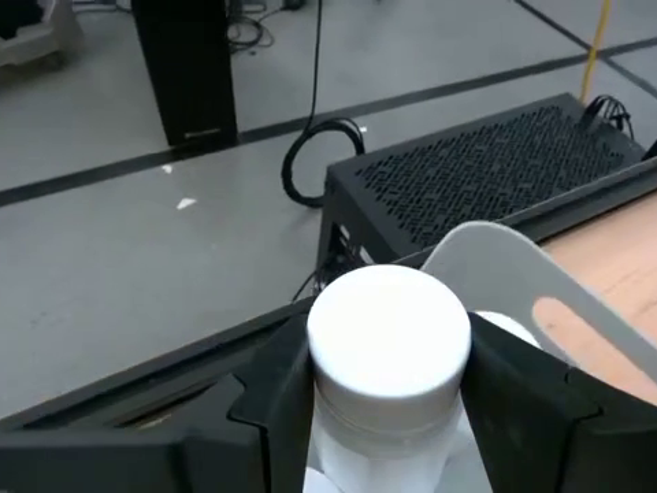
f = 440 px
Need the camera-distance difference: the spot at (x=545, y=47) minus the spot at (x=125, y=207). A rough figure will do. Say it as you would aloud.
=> Ninety-two centimetres
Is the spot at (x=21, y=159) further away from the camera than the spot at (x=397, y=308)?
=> Yes
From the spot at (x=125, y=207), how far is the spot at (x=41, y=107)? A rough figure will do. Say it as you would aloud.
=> Sixty centimetres
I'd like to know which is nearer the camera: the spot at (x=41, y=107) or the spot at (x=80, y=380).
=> The spot at (x=80, y=380)
